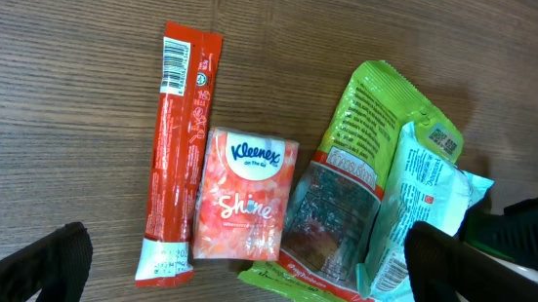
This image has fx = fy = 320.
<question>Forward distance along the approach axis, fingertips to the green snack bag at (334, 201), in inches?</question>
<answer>3.7 in or so.</answer>
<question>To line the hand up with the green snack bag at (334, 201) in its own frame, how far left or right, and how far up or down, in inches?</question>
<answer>Go 2.2 in to the right and 2.4 in down.</answer>
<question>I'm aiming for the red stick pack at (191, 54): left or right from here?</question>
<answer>Left for the red stick pack at (191, 54).</answer>
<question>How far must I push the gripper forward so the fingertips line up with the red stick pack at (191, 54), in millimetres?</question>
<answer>Still 116 mm.</answer>
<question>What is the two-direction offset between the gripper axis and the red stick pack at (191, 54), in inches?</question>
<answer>To line the gripper up with the red stick pack at (191, 54) in its own frame, it should move 1.3 in to the left and 1.1 in up.</answer>
